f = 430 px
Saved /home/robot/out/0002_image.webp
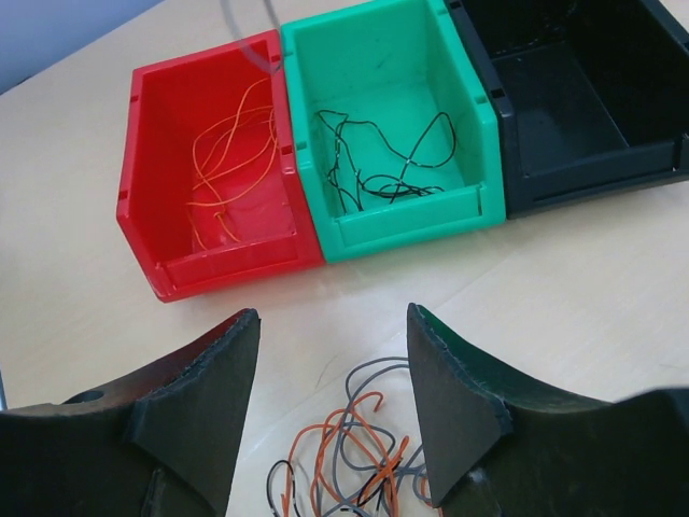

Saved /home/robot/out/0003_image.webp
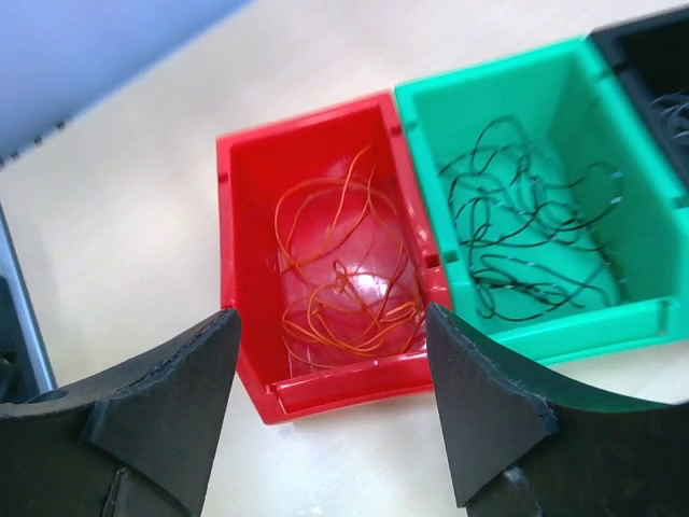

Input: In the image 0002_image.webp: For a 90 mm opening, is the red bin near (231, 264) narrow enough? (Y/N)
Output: N
